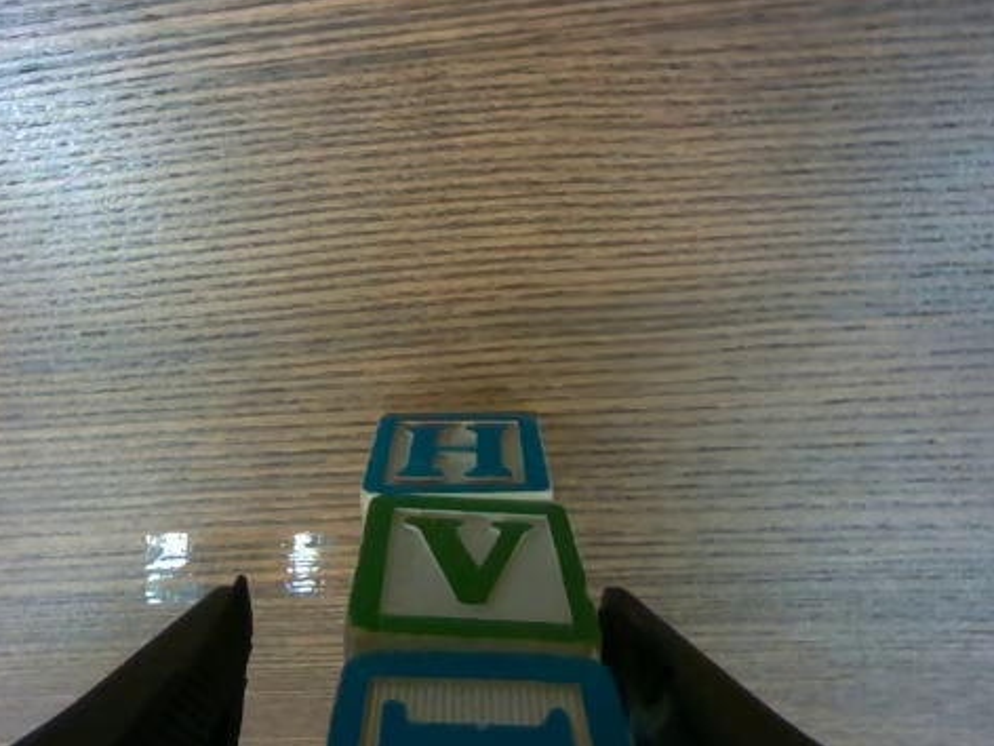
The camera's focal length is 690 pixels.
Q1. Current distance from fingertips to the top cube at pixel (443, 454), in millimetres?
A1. 27 mm.

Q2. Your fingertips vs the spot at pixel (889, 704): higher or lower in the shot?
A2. Higher.

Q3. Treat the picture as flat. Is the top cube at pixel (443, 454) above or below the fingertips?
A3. Above.

